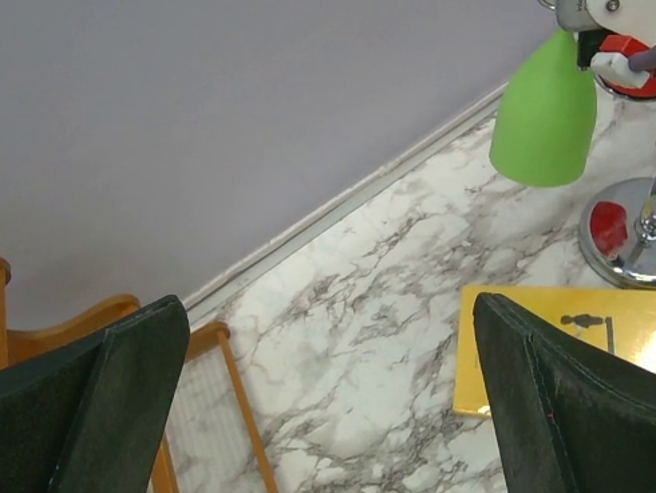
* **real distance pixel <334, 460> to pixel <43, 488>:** 0.539 m
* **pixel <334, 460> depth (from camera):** 0.581 m
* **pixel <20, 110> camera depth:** 0.486 m
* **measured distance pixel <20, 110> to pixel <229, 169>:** 0.226 m
